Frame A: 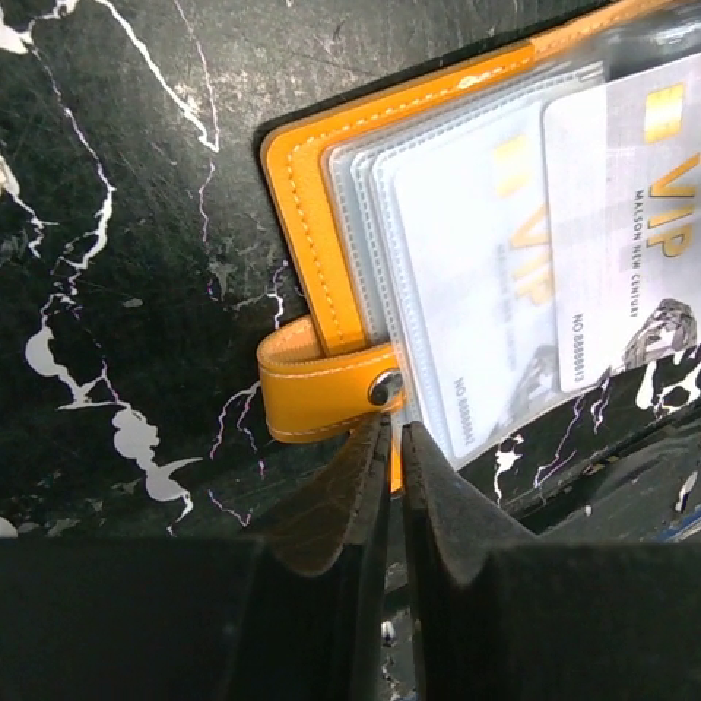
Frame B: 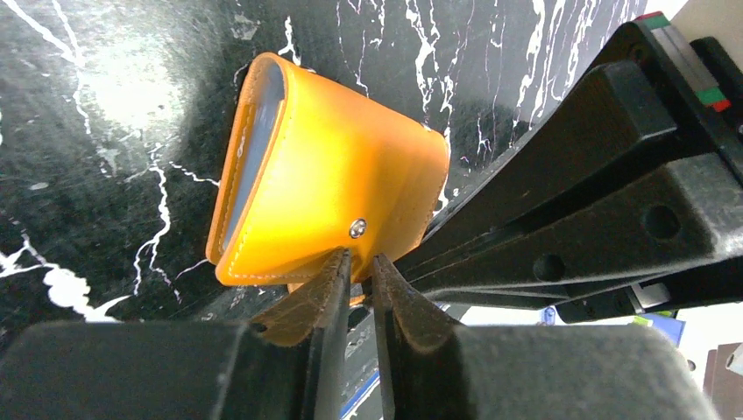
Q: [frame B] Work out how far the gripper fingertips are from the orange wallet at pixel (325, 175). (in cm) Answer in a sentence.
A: That's about 4.1 cm.
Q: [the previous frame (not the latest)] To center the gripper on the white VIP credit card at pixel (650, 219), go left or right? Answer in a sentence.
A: Pretty sure it's right.
